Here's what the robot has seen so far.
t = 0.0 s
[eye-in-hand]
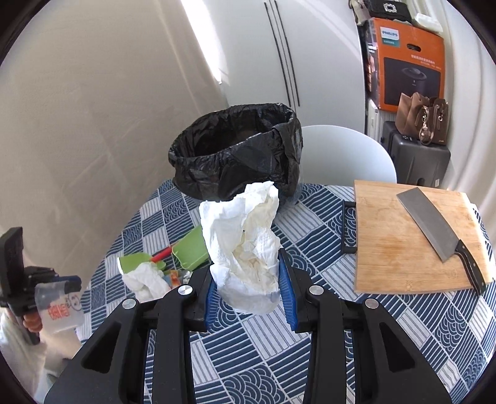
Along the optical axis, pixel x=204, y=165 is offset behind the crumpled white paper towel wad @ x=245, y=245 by 14.5 centimetres.
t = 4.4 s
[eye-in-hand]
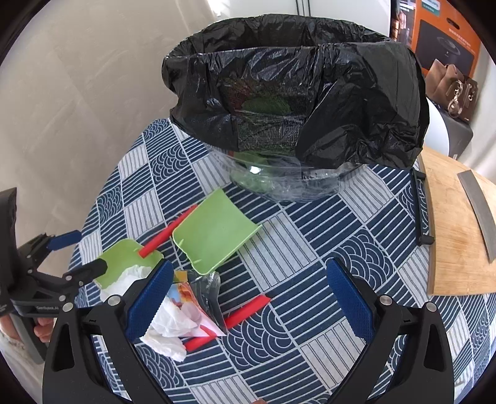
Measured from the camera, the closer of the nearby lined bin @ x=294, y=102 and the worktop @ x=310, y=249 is the nearby lined bin.
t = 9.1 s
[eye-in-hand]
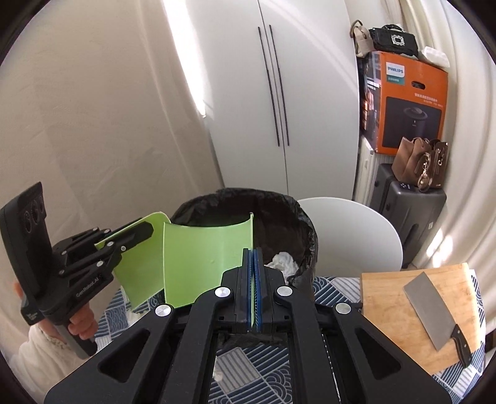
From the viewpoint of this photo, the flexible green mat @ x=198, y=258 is 15.7 centimetres away.
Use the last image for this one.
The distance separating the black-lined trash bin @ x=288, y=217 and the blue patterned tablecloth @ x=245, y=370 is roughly 28.5 centimetres.
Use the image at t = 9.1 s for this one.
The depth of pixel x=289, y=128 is 110.1 centimetres.
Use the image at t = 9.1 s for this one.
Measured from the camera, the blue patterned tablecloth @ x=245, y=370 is 24.3 centimetres away.
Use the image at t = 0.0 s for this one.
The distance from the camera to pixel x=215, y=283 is 9.3 centimetres.
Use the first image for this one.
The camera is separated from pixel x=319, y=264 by 29.1 centimetres.
